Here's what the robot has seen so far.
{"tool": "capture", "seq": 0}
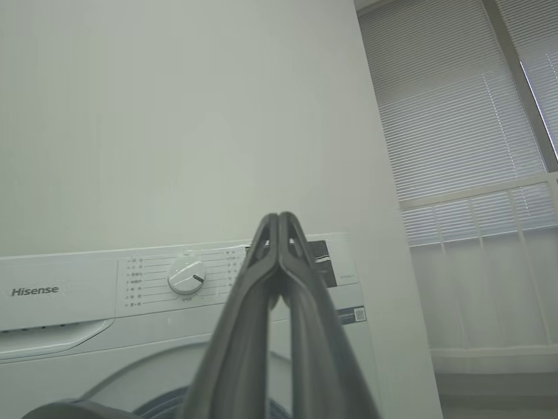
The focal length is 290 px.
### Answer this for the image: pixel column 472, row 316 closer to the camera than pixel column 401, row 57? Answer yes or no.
Yes.

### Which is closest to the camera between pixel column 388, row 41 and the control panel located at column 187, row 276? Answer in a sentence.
That's the control panel located at column 187, row 276.

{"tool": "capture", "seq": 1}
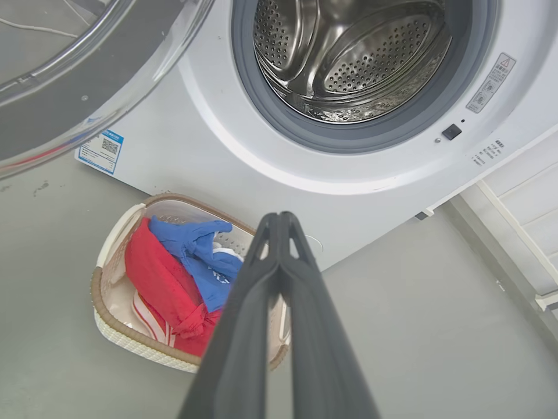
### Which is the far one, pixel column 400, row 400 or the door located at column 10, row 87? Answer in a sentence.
Pixel column 400, row 400 sits farther back.

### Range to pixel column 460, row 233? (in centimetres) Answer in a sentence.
It's about 158 centimetres away.

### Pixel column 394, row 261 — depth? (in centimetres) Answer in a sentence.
The camera is 105 centimetres from pixel column 394, row 261.

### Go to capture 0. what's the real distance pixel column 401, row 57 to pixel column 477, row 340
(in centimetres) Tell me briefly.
Somewhere around 196 centimetres.

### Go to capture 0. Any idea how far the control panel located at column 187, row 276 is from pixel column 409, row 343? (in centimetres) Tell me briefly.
Roughly 111 centimetres.

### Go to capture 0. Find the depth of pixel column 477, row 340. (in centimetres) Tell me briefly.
Estimated at 164 centimetres.

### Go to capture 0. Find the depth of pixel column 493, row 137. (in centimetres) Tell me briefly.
Roughly 172 centimetres from the viewpoint.

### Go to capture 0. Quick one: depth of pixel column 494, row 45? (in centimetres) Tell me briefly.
Maybe 175 centimetres.

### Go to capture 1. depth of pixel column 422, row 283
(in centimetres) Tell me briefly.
107 centimetres or so.

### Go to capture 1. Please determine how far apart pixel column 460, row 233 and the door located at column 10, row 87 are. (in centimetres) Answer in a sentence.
My estimate is 185 centimetres.

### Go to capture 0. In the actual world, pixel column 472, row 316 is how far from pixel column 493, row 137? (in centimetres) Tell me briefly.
Close to 113 centimetres.

